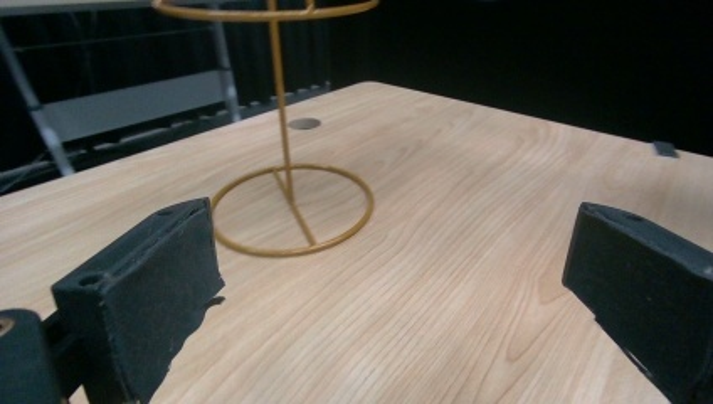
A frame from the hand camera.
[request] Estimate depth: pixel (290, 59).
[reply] 2.492 m
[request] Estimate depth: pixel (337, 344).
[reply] 0.229 m
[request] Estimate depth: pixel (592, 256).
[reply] 0.083 m
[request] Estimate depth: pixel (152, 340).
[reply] 0.065 m
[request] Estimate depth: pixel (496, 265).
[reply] 0.288 m
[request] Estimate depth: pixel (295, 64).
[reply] 2.538 m
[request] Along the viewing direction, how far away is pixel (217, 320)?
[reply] 0.245 m
